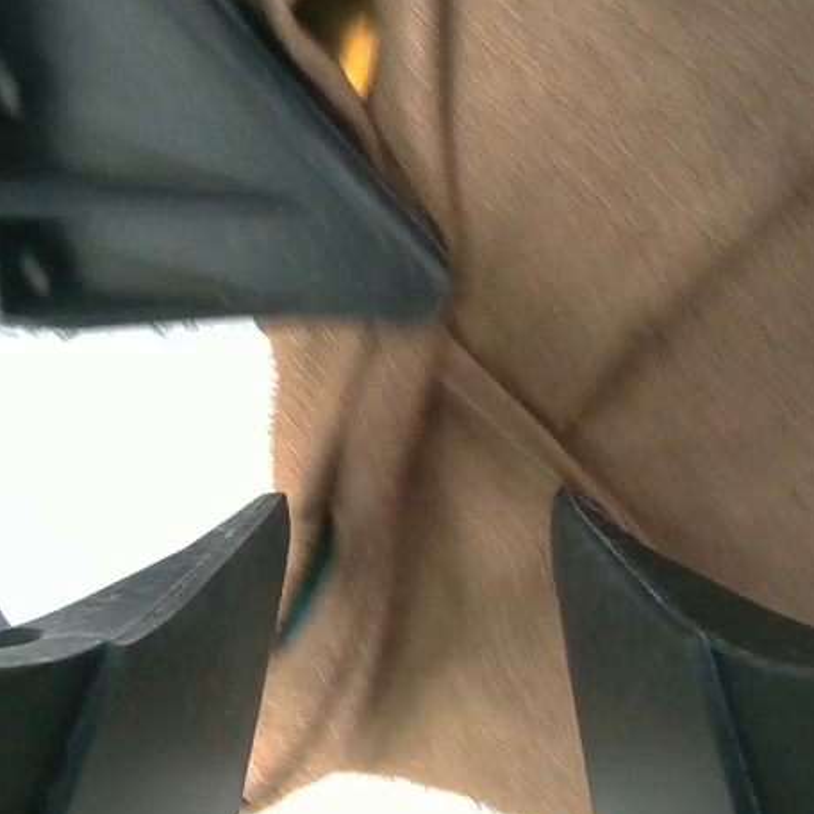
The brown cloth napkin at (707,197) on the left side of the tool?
nope
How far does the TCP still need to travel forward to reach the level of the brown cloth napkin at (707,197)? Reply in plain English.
The approach-axis offset between the TCP and the brown cloth napkin at (707,197) is 22 millimetres.
